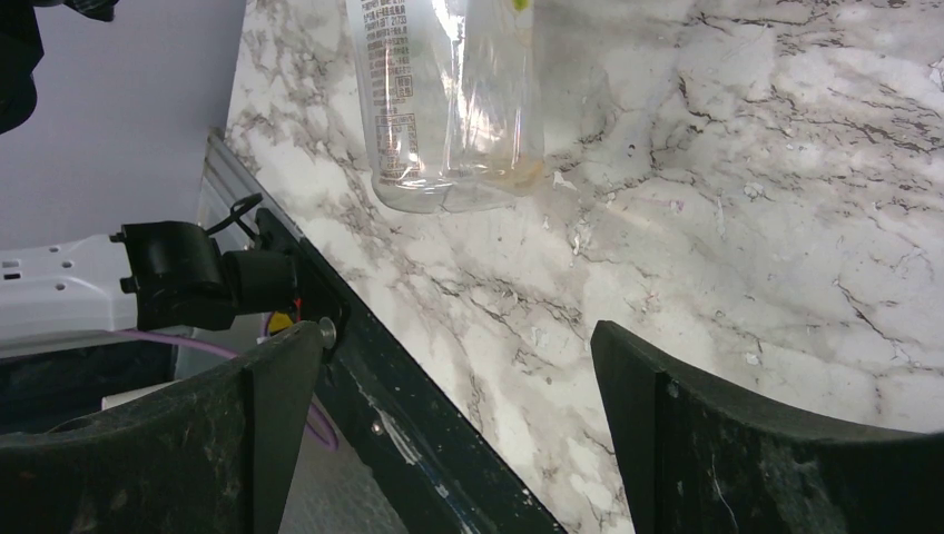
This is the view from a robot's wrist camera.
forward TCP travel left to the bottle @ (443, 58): 6.3 cm
